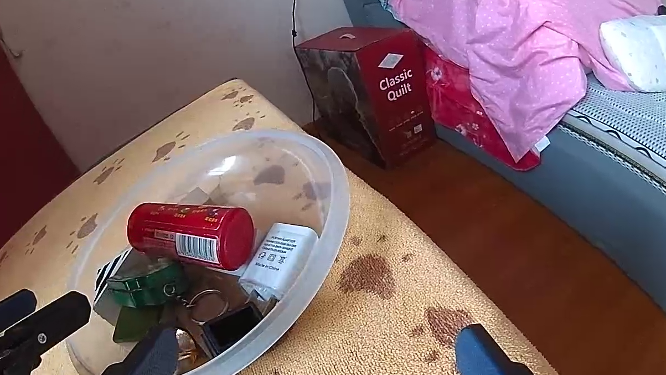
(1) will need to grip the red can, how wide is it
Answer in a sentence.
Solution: The red can is roughly 3 centimeters across.
